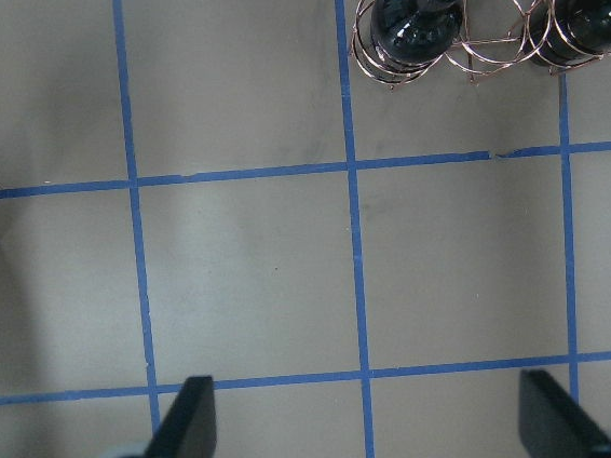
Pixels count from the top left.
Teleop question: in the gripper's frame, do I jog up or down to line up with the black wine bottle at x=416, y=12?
up
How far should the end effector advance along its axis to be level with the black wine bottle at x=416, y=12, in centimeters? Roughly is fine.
21 cm
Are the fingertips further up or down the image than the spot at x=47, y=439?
up
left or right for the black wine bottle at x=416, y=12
right
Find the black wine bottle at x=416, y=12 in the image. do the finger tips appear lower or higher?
lower
